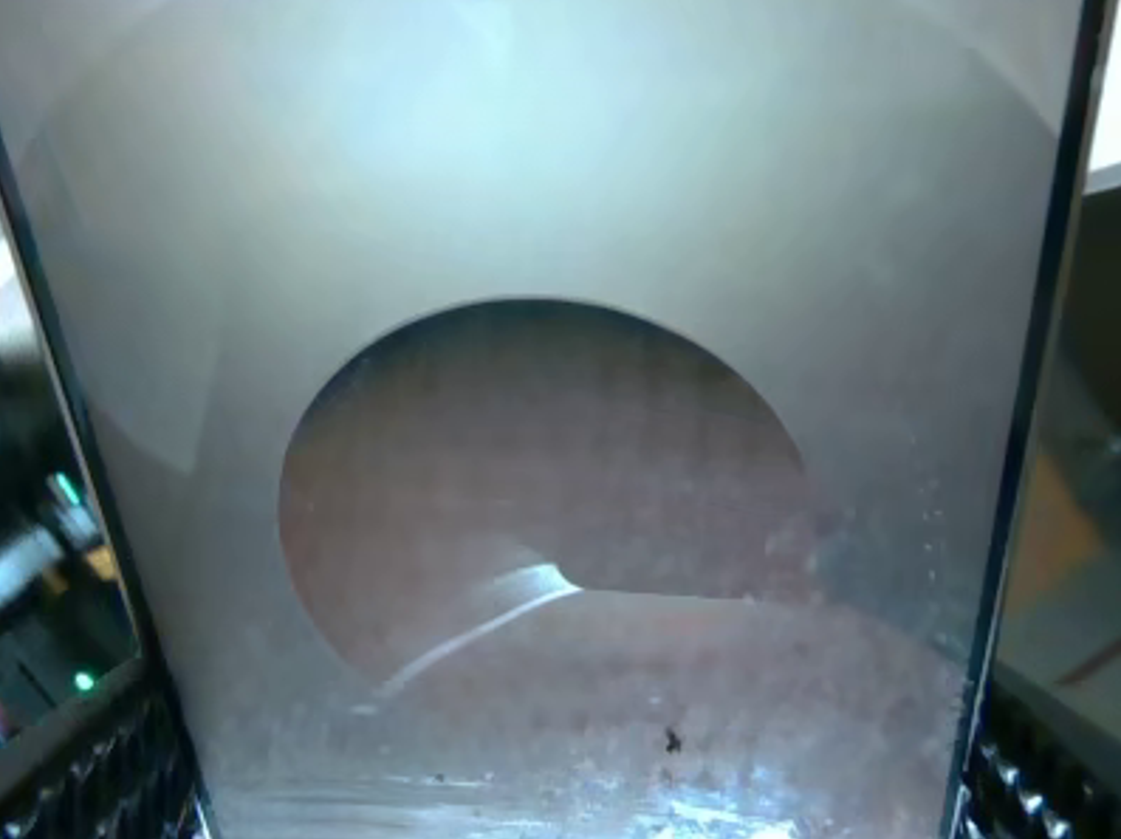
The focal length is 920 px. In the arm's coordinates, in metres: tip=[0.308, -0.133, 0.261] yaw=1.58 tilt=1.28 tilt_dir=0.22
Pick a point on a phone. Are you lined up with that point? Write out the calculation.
Phone: pixel (537, 176)
Going straight down, the gripper lands at: (583, 701)
Offset right in the picture ≈ 0.026 m, after correcting for the viewing angle (in raw pixels, the point is left of the landing spot)
Offset up in the picture ≈ 0.022 m
Picture right, in the arm's axes = (cos(yaw), sin(yaw)) = (cos(1.58), sin(1.58)) = (-0.009, 1.000)
Picture up, in the arm's axes = (-sin(yaw), cos(yaw)) = (-1.000, -0.009)
Move = offset right · picture right + offset up · picture up = 0.026 · (-0.009, 1.000) + 0.022 · (-1.000, -0.009) = (-0.022, 0.026) m
New position = tip + move = (0.308, -0.133) + (-0.022, 0.026) = (0.286, -0.107) m
Length of the move = √((-0.022)² + 0.026²) = 0.034 m
Lined up (within 0.02 m)? 0.034 ≥ 0.02, so no
